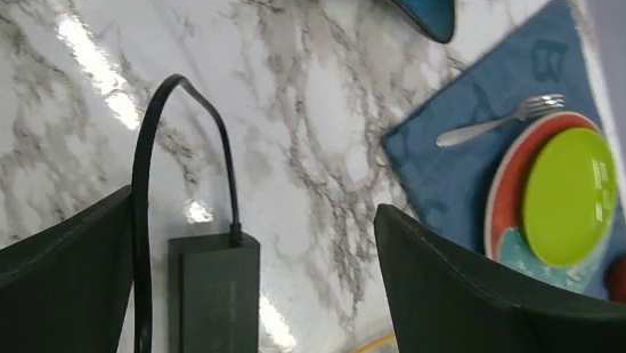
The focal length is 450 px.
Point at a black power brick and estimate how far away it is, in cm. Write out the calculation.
Location: (213, 270)
Opposite edges: (169, 317), (258, 317)
Span in pixels = 258 - 169 = 89 px
Real span ≈ 6.1 cm
Depth = focal length × real span / span in pixels = 450 × 6.1 / 89 = 30.8 cm
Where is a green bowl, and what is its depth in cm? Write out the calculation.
Location: (571, 192)
Opposite edges: (557, 266), (584, 129)
Span in pixels = √((584 - 557)² + (266 - 129)²) = 140 px
Real span ≈ 14.9 cm
Depth = focal length × real span / span in pixels = 450 × 14.9 / 140 = 47.9 cm
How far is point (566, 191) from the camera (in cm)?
47.6
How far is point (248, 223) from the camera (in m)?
0.343
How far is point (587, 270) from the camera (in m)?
0.507
